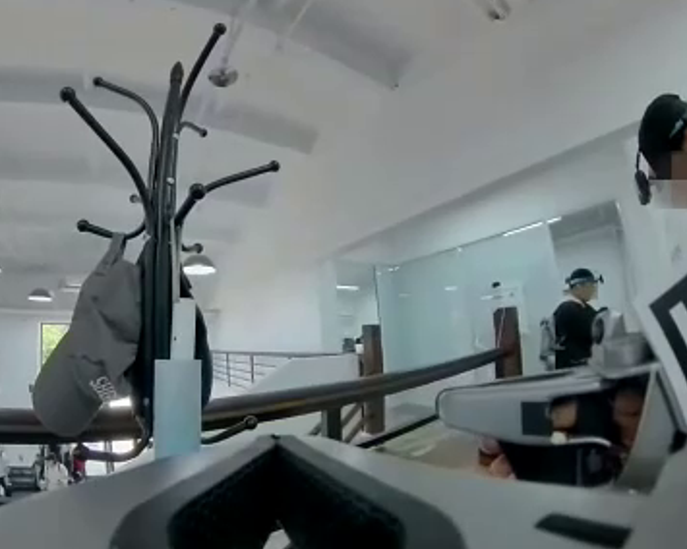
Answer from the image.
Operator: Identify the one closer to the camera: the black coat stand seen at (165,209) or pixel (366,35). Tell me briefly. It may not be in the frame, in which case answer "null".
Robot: I'd say the black coat stand seen at (165,209).
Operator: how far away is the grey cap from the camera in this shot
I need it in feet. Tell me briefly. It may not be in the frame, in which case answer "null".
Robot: It's about 0.9ft away.
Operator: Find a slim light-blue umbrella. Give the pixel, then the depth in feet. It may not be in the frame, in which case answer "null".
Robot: null
